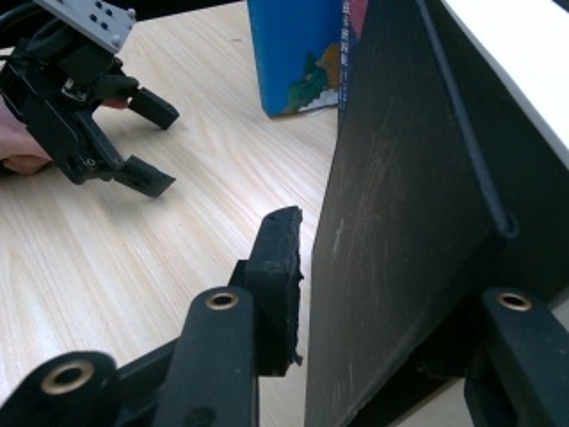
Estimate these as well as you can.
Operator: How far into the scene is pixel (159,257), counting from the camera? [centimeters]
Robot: 29.0 centimeters
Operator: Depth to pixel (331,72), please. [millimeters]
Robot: 402 millimeters
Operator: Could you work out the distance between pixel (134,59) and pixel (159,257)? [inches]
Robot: 11.7 inches
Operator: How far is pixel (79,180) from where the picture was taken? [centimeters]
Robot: 27.7 centimeters
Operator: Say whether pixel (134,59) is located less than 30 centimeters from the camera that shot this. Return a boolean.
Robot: false
